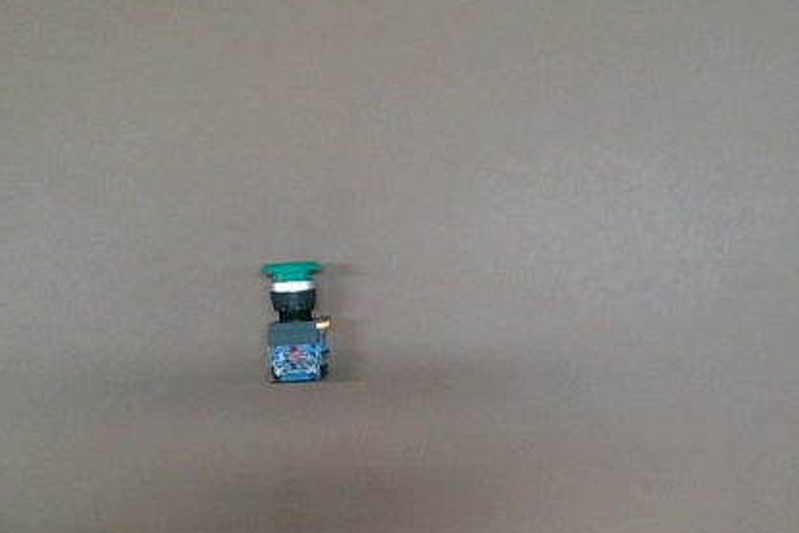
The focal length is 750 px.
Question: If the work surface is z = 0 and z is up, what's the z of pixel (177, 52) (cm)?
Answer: It's 0.0cm up.

